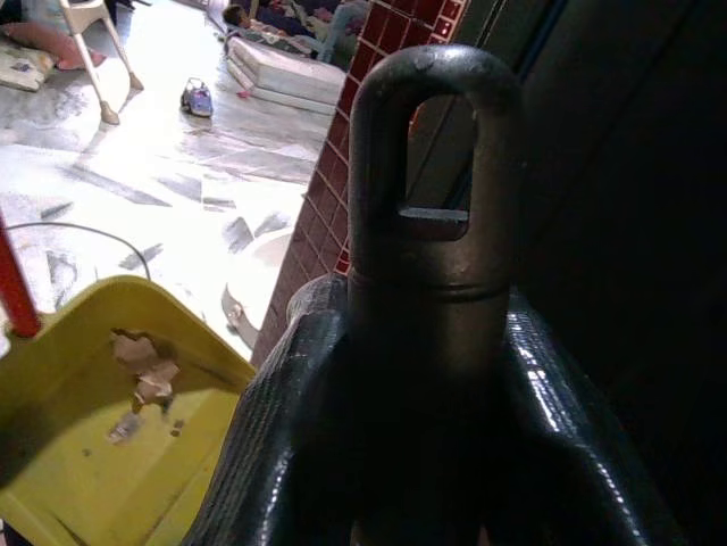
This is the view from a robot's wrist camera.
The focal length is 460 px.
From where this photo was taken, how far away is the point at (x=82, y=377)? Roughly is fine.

Around 0.56 metres

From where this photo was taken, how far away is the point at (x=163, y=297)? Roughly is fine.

Around 0.54 metres

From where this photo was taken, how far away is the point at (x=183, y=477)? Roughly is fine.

Around 0.56 metres

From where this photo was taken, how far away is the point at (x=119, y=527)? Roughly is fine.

Around 0.51 metres

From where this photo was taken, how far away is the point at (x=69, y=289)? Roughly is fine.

Around 1.09 metres

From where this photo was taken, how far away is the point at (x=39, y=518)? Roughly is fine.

Around 0.48 metres

